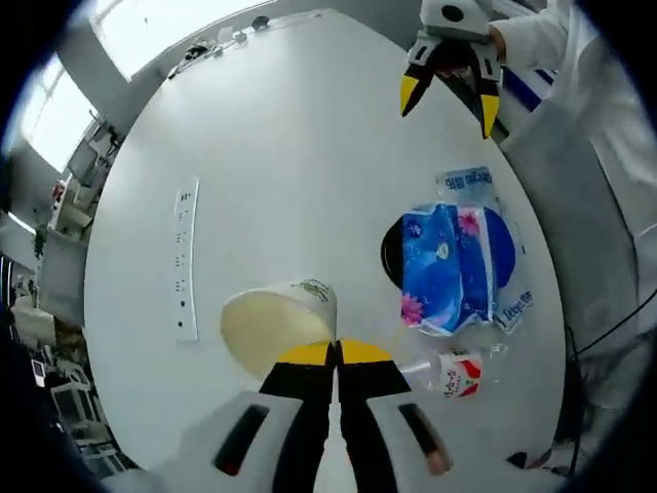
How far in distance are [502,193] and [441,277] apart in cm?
20.8

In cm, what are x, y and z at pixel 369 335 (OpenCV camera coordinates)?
(3.9, 10.4, 23.1)

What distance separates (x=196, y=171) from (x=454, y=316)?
0.476 m

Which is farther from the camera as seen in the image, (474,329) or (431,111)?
(431,111)

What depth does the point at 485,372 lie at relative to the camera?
193 mm

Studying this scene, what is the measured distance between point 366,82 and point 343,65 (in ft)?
0.408

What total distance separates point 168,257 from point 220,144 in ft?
0.794

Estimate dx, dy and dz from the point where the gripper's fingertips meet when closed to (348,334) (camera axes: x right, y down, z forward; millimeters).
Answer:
(18, 53, 110)

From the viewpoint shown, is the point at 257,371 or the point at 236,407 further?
the point at 257,371

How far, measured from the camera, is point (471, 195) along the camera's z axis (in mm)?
241

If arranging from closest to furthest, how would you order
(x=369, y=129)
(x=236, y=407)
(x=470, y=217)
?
(x=236, y=407), (x=470, y=217), (x=369, y=129)

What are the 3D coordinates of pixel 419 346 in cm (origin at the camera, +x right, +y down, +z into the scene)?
(9.8, 11.9, 21.9)

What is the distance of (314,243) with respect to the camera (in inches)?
10.73

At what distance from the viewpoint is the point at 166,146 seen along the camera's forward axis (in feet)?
1.332

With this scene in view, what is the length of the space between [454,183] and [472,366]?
0.710 ft

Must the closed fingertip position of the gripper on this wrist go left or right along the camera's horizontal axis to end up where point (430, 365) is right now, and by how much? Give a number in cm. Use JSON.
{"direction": "right", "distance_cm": 9.5}

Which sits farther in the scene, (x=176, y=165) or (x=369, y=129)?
(x=176, y=165)

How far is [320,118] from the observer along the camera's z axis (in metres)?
0.348

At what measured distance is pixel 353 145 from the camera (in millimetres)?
318

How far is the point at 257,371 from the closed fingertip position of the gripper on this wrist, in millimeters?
53

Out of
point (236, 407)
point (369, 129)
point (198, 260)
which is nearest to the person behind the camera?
point (236, 407)

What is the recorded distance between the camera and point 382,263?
0.255m

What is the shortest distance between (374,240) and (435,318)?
0.393 feet

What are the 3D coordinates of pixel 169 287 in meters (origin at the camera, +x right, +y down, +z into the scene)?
(-0.273, 0.071, 0.276)

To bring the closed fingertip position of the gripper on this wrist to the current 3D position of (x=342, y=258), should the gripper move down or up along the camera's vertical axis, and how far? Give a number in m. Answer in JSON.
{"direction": "up", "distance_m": 0.033}

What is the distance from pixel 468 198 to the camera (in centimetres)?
24.0

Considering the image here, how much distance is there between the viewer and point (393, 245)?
0.255m
